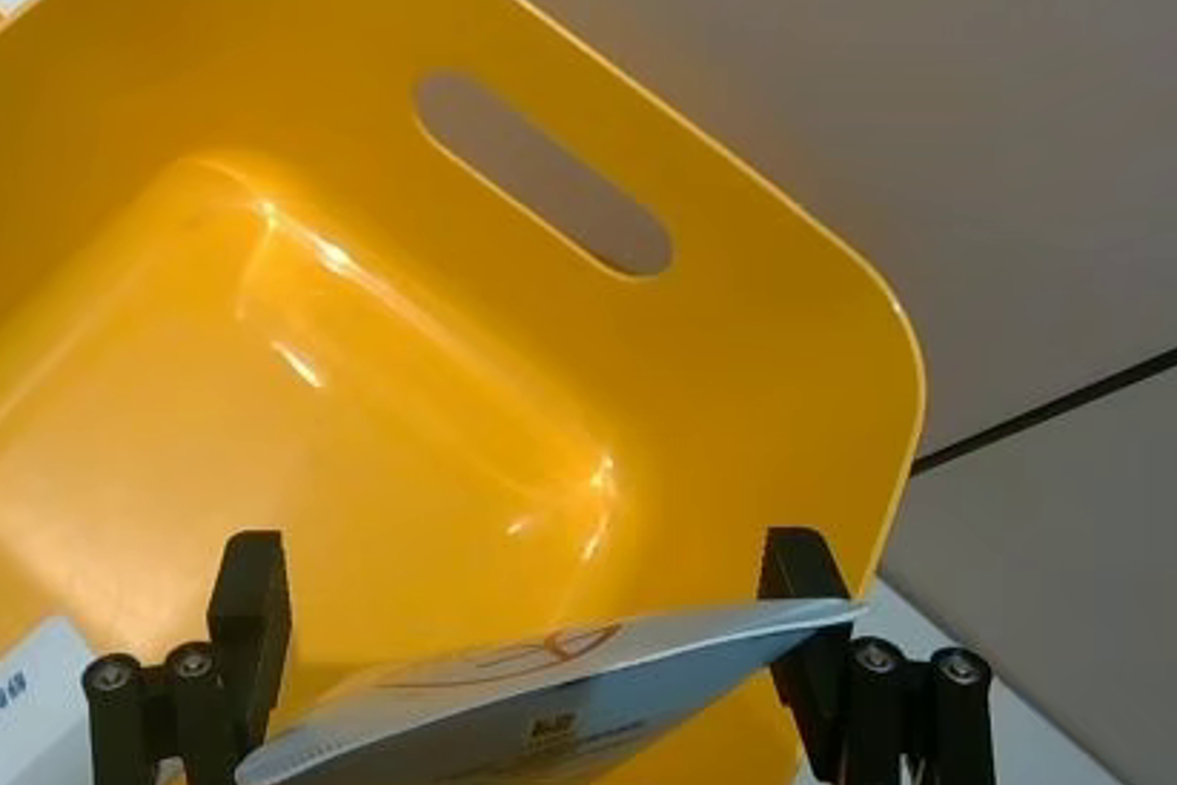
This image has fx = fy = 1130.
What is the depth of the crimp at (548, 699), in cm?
14.2
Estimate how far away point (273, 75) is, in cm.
31.0
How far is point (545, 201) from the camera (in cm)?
31.4
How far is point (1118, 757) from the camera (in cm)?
36.1
